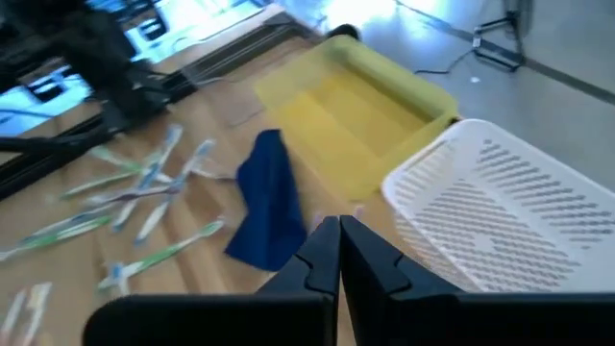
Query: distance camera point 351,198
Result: Point 351,198 sits about 41.6 cm away.
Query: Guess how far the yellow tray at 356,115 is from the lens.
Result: 50.3 cm or so.
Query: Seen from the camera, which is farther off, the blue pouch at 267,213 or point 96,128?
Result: Point 96,128.
